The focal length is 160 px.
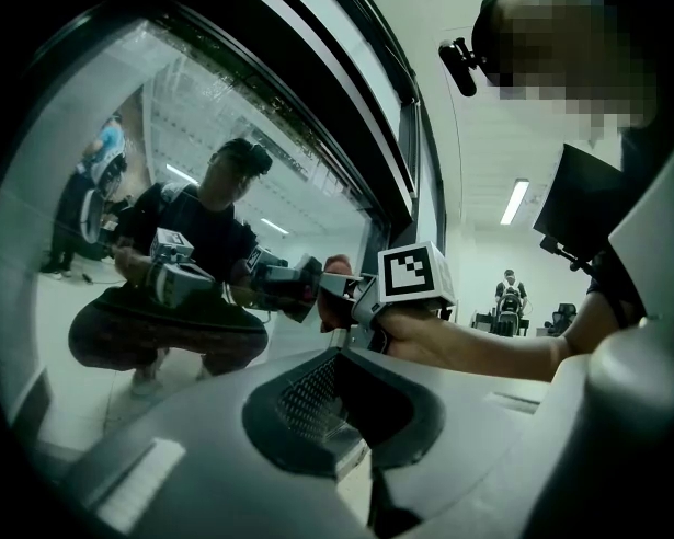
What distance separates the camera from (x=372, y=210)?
512mm

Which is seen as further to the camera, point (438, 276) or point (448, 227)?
point (448, 227)

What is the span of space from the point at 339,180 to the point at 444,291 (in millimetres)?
367

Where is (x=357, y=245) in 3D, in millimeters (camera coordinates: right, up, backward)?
(62, 70, -488)

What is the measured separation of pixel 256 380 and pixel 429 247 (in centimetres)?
18.1

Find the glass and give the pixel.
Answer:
(152, 156)

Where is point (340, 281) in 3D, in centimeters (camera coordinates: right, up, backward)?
(0.5, -1.6, -22.8)

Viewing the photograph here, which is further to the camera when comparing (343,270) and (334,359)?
(343,270)

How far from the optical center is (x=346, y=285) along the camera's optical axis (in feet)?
0.719

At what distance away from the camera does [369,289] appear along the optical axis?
0.611 feet

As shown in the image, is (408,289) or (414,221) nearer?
(408,289)

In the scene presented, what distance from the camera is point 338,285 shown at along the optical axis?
0.229 m

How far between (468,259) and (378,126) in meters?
3.364

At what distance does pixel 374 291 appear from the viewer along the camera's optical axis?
0.181 metres

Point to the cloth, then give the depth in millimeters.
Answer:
(337, 311), 249 millimeters

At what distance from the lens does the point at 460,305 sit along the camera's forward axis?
2462 mm

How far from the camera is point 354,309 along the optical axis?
190 millimetres

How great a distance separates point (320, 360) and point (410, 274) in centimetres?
12.0

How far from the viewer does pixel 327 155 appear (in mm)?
336
